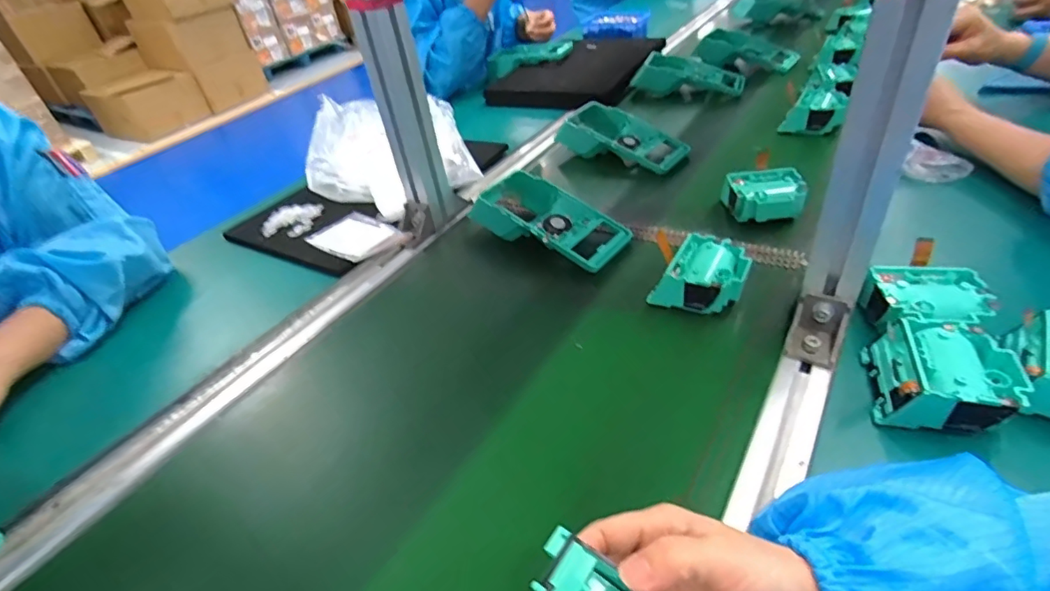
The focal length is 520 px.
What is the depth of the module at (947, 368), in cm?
36.6
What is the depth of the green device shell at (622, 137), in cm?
75.8
